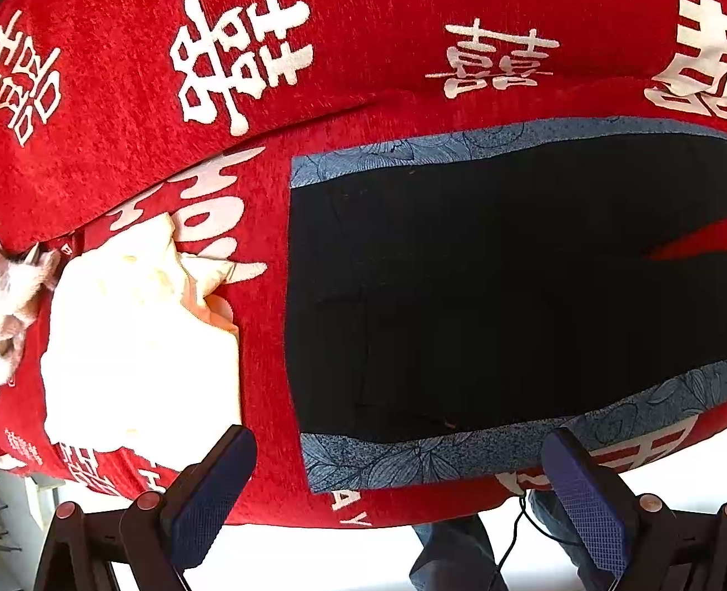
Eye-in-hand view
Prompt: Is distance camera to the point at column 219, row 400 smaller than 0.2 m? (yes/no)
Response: no

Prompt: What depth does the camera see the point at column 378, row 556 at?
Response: approximately 80.4 cm

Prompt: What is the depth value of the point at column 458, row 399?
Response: approximately 27.5 cm

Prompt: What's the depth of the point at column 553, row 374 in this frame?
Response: approximately 25.9 cm

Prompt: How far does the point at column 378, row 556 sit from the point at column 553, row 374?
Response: approximately 90.1 cm

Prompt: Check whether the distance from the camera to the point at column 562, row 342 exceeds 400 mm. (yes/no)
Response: no

